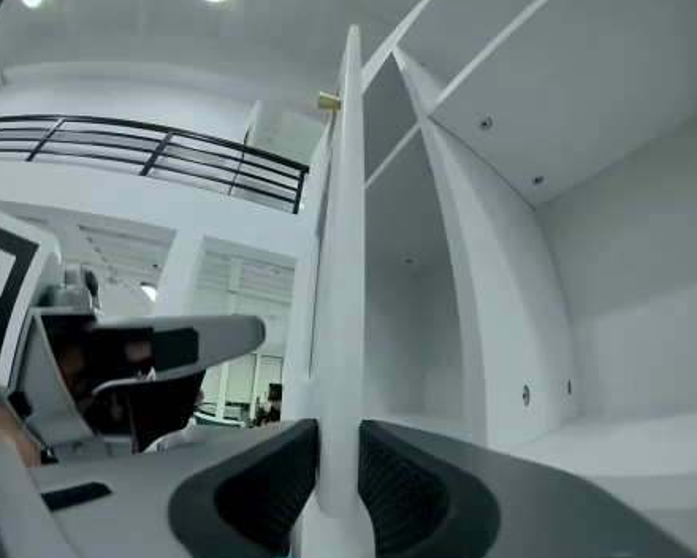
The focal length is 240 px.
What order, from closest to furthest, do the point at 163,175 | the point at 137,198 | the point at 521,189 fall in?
the point at 521,189 < the point at 137,198 < the point at 163,175

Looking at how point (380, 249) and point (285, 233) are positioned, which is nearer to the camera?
point (380, 249)

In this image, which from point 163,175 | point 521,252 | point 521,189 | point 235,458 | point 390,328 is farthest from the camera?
point 163,175

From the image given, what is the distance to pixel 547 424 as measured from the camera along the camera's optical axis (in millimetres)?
146

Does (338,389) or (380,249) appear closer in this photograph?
(338,389)

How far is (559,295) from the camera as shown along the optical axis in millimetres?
258

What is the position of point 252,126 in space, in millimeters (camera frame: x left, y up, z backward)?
(1325, 2202, -3029)

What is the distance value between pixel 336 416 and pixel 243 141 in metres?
3.478

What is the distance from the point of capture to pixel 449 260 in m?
0.471

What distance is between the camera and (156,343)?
9.5cm

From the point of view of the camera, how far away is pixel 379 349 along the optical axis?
42.3 cm

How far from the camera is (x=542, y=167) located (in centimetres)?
26.1

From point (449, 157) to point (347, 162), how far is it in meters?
0.115

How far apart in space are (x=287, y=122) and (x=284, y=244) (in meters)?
2.438

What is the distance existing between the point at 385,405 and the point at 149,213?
2139mm

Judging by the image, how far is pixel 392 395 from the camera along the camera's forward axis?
399 millimetres

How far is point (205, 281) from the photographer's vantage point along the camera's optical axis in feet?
8.711

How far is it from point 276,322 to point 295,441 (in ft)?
13.659

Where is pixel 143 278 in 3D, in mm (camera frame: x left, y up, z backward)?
(2779, 84, -2663)

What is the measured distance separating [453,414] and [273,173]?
2709 millimetres

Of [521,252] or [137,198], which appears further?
[137,198]

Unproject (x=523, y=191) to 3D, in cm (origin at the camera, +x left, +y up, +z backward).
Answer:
(-25.1, 13.2, -30.1)

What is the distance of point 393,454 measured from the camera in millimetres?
73
